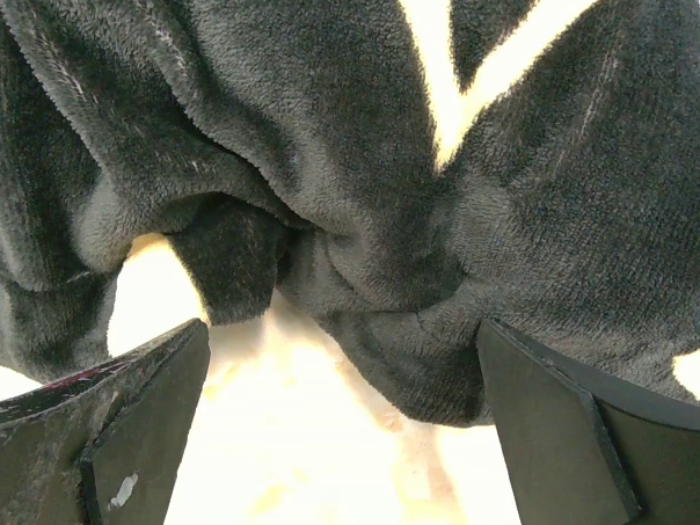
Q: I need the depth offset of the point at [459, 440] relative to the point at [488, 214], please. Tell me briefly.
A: 7.0 cm, approximately.
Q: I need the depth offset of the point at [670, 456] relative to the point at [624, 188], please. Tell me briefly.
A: -5.8 cm, approximately.
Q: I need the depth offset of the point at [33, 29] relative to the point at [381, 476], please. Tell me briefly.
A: -8.2 cm, approximately.
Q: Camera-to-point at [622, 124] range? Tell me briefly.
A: 11.8 cm, roughly.
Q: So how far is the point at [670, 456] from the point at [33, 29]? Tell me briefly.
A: Close to 15.8 cm.
